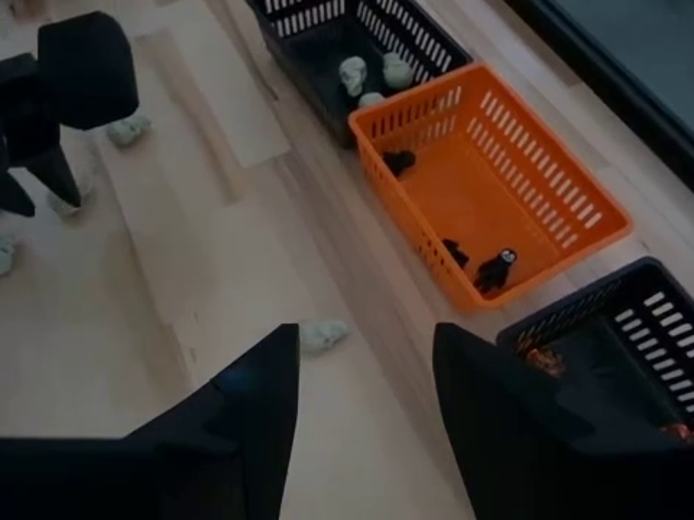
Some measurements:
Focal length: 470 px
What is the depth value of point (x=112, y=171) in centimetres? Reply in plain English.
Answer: About 34.7 centimeters.
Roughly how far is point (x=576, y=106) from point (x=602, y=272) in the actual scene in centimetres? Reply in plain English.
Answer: That's roughly 15.3 centimeters.
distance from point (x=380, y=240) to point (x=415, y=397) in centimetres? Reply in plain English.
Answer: That's roughly 11.0 centimeters.
